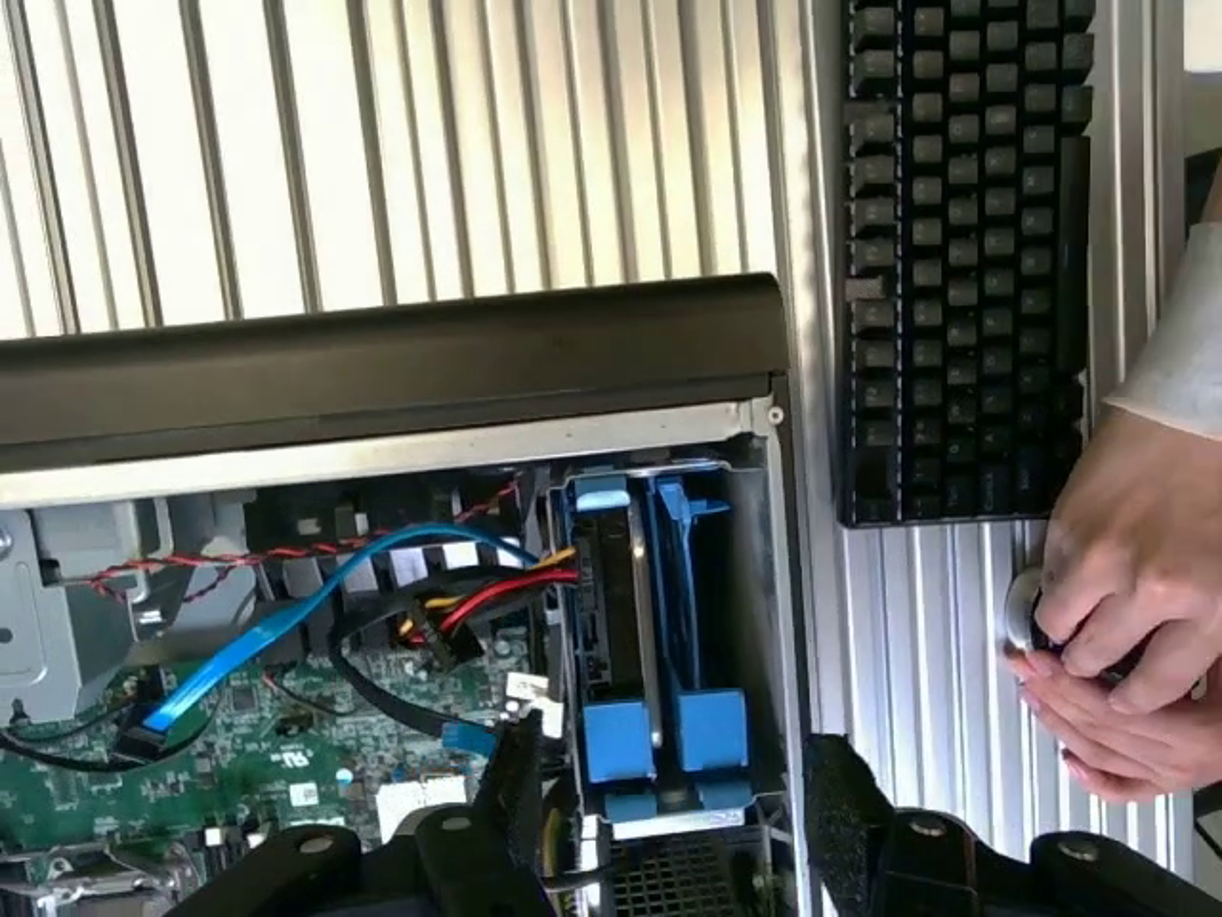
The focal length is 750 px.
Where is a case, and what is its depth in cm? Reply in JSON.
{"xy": [384, 363], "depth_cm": 21.5}
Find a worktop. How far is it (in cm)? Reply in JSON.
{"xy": [384, 134], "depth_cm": 37.1}
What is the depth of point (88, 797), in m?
0.37
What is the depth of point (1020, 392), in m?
0.37
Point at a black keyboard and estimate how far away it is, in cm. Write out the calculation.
Pixel: (967, 249)
Endpoints: (846, 261), (1086, 265)
Size in the image = √((1086 - 846)² + (265 - 261)²) = 240 px
Real size ≈ 11.7 cm
Distance = focal length × real size / size in the image = 750 × 11.7 / 240 = 36.6 cm
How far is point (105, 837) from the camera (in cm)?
37.5
